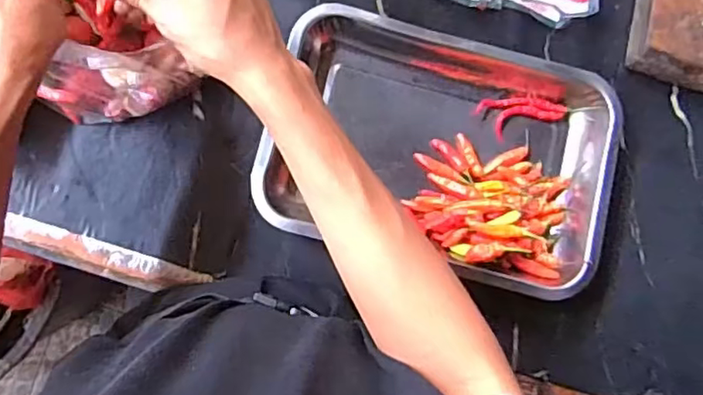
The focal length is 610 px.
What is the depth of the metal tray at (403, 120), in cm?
54.3
